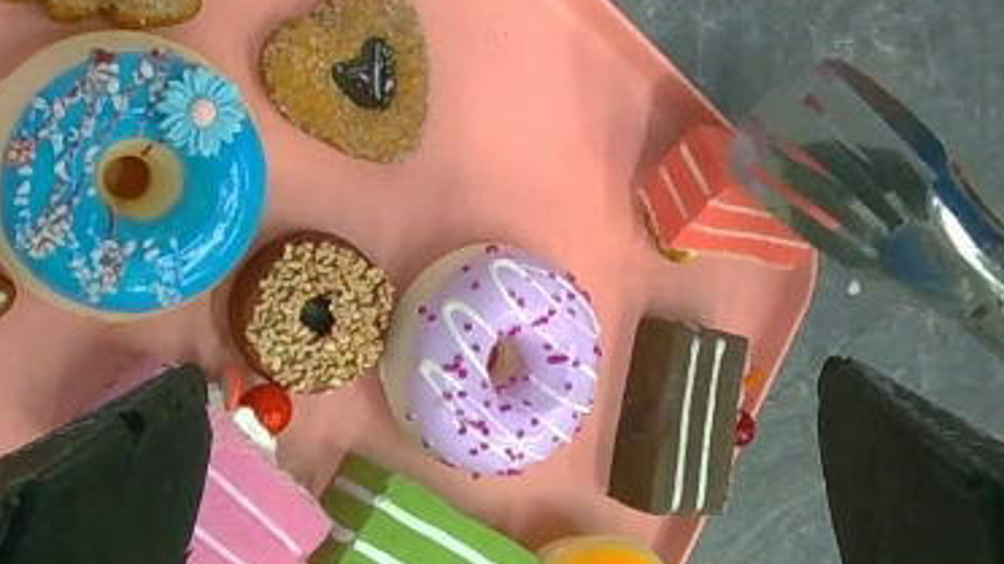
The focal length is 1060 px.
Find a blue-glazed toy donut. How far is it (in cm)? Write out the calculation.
Pixel: (120, 160)
Opposite edges: (118, 33), (118, 319)
Apparent span = 319 - 33 = 286 px
Physical span ~ 6.7 cm
Distance = focal length * physical span / apparent span = 1060 * 6.7 / 286 = 24.8 cm
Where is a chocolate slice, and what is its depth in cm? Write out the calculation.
Pixel: (673, 465)
Opposite edges: (663, 515), (697, 326)
Apparent span = sqrt((697 - 663)**2 + (515 - 326)**2) = 192 px
Physical span ~ 6.4 cm
Distance = focal length * physical span / apparent span = 1060 * 6.4 / 192 = 35.3 cm
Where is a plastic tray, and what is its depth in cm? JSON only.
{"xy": [557, 101], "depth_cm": 34.8}
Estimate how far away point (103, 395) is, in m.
0.271
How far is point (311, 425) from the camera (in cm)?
30.7
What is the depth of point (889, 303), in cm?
45.8
